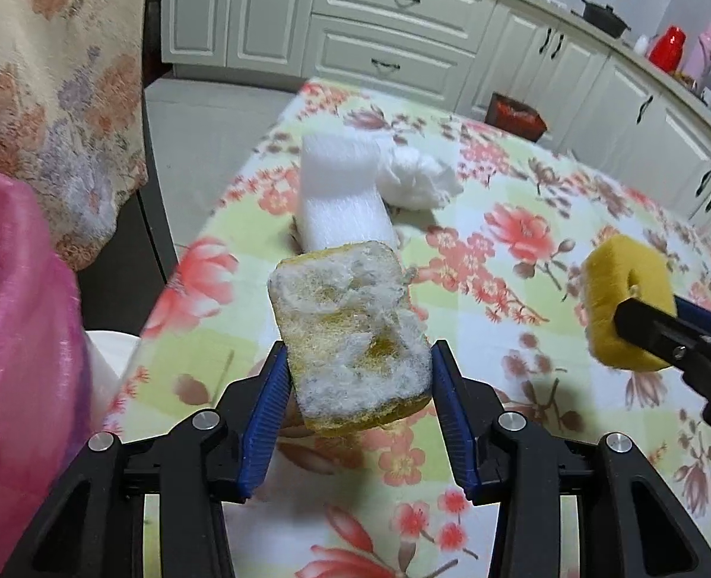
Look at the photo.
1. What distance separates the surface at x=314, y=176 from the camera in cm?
21.8 centimetres
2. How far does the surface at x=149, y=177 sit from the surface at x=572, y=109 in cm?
176.1 centimetres
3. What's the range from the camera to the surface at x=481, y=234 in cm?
28.9 centimetres
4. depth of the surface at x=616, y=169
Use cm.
112.3 centimetres
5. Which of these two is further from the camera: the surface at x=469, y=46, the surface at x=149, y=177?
The surface at x=469, y=46
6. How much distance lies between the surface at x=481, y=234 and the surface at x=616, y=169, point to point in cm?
131.8 centimetres
